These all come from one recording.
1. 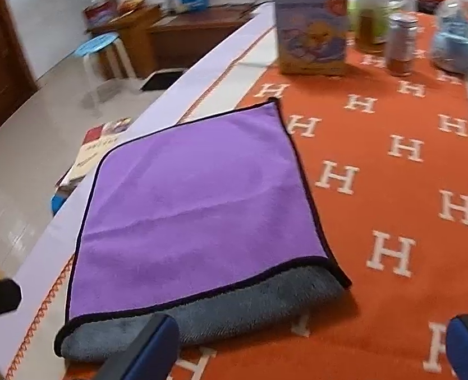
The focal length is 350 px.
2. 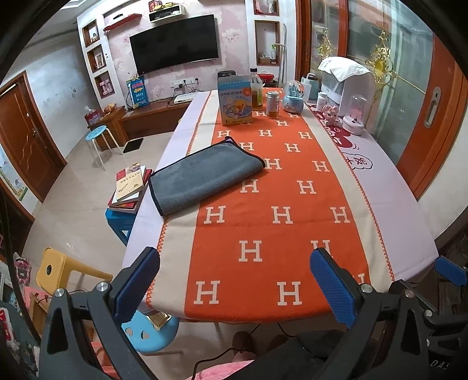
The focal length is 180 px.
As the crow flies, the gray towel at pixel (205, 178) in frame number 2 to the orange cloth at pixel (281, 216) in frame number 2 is 9 inches.
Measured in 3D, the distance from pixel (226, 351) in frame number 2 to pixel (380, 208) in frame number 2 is 38 inches.
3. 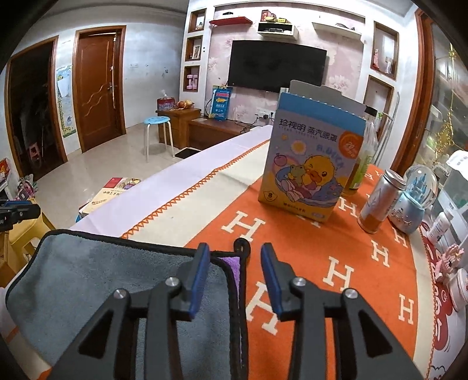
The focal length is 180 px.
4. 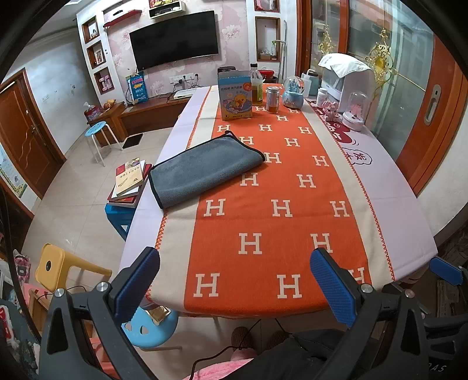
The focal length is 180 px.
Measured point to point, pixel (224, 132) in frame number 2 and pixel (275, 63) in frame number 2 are 74 inches apart.
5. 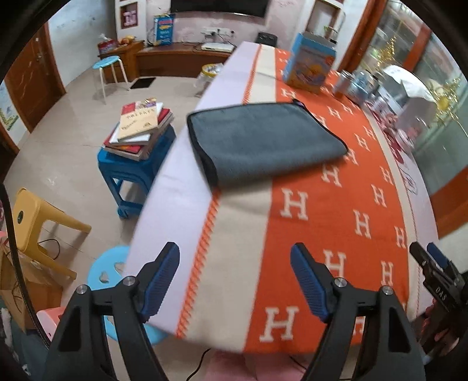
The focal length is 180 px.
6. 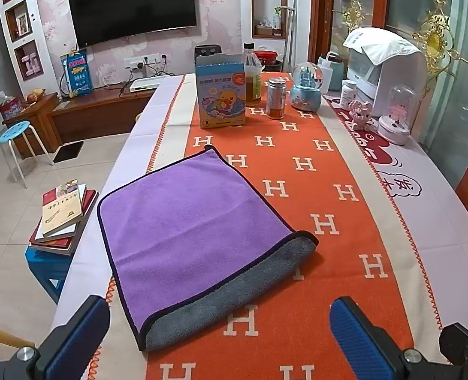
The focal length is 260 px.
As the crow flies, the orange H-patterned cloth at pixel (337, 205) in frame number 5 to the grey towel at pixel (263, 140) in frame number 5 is 7 inches.
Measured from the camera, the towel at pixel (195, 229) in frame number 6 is 17 inches away.
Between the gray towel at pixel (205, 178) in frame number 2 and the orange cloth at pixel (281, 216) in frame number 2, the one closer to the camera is the orange cloth.
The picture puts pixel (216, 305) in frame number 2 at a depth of 11 inches.
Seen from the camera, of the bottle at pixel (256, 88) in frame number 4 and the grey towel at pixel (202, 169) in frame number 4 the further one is the bottle.
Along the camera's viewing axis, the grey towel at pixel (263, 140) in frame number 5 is 12 inches out.
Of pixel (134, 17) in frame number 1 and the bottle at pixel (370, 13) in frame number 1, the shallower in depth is the bottle at pixel (370, 13) in frame number 1.
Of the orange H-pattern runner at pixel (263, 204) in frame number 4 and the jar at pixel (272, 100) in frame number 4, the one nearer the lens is the orange H-pattern runner.
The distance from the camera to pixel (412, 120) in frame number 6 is 26 inches.
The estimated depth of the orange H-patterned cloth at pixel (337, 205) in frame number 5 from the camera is 11 inches.
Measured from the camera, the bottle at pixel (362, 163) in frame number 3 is 11 inches away.
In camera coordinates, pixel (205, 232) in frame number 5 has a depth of 9 inches.
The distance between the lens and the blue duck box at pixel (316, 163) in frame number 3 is 9 inches.
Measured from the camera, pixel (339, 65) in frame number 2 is 22 inches away.
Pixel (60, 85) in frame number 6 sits 83 inches from the camera.
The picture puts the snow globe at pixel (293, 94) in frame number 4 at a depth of 26 inches.
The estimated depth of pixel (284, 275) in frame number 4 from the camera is 12 inches.
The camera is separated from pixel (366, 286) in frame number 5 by 8 inches.
